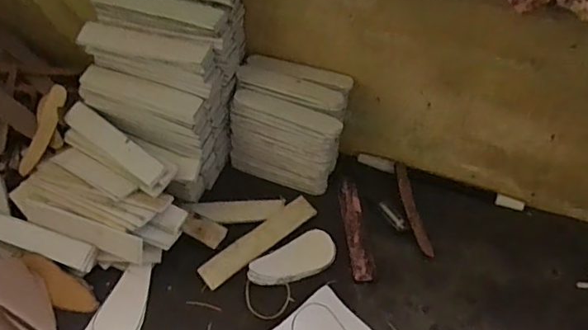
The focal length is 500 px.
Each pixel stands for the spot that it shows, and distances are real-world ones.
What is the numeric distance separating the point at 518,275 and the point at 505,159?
93mm

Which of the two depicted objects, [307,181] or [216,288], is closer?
[216,288]

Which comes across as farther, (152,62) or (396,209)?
(396,209)

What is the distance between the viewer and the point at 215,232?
40.2 centimetres

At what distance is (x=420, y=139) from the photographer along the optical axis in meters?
0.430

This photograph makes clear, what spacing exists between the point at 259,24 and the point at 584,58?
0.768 ft

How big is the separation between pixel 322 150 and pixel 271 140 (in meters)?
0.046

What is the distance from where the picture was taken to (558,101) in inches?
14.12

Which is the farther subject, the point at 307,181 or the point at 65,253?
the point at 307,181

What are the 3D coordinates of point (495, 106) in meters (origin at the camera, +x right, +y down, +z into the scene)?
(0.153, -0.044, 0.381)

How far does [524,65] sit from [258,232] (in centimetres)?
23.3

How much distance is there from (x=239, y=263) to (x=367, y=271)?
0.329 ft

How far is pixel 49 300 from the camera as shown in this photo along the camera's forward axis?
1.183 ft

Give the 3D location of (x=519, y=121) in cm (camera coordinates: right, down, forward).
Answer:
(17.2, -3.3, 38.2)

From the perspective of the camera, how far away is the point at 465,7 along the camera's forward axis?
0.335 metres

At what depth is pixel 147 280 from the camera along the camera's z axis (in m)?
0.382

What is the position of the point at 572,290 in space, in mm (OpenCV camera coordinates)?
(212, 96, 383)

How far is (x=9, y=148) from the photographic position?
451 mm

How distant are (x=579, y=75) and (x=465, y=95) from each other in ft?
0.251

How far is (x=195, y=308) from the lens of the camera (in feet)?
1.216

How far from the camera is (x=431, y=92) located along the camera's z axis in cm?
39.4
